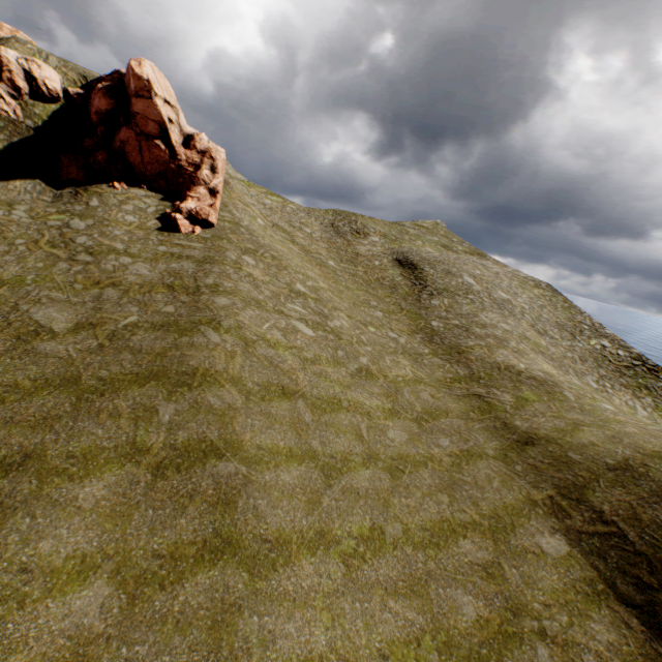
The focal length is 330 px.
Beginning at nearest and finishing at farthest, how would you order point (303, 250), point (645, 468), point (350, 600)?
point (350, 600) < point (645, 468) < point (303, 250)

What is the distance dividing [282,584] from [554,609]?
889 centimetres

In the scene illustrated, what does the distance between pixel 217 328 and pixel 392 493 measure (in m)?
10.8

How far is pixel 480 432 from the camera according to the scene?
1791 cm

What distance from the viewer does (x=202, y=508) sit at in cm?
1050

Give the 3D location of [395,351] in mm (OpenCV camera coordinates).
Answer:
(4581, 1429, 23453)

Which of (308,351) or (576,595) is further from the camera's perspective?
(308,351)

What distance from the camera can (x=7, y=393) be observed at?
38.9ft

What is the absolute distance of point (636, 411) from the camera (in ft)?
100

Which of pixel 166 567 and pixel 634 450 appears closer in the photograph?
pixel 166 567

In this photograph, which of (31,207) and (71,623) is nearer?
(71,623)

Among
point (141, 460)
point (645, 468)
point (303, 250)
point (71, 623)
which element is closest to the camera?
point (71, 623)

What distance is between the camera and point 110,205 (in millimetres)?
22234

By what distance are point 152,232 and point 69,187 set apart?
21.7ft

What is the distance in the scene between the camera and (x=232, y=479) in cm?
1131

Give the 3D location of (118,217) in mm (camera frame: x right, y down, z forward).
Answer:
(-13807, -7357, 21500)

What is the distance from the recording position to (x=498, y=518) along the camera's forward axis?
1329 cm

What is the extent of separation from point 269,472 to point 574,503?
12536 millimetres

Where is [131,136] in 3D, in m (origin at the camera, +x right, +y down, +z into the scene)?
(-14.06, -13.77, 23.38)

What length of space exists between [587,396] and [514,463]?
10303 mm

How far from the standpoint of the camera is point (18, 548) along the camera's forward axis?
337 inches

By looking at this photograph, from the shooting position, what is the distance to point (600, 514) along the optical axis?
13070 mm

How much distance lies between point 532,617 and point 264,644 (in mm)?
8530
